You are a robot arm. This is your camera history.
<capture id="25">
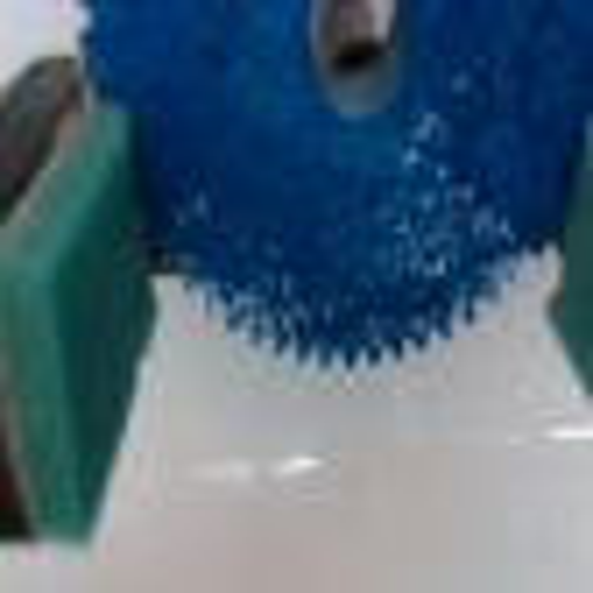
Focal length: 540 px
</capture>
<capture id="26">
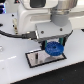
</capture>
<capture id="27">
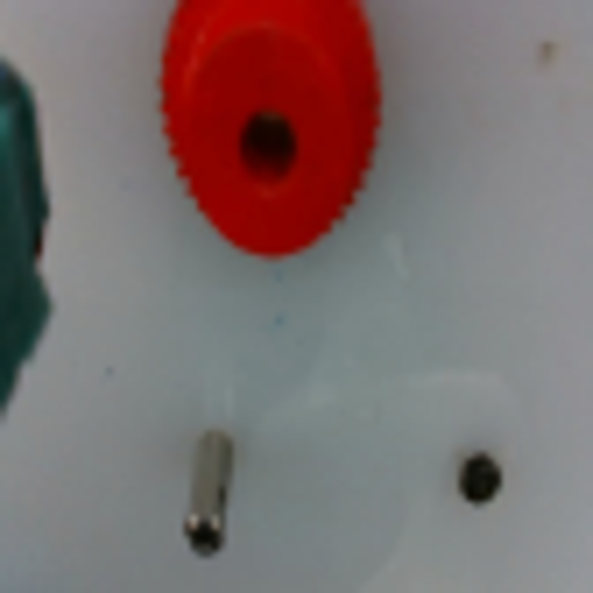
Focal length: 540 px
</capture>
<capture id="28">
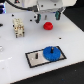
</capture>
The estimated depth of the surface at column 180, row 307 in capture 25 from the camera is 28.4 centimeters.
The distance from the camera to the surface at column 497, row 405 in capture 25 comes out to 31.3 centimeters.
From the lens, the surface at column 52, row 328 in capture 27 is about 26.3 centimeters away.
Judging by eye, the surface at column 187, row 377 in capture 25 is 29.3 centimeters from the camera.
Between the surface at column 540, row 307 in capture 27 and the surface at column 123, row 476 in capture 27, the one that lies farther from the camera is the surface at column 123, row 476 in capture 27.
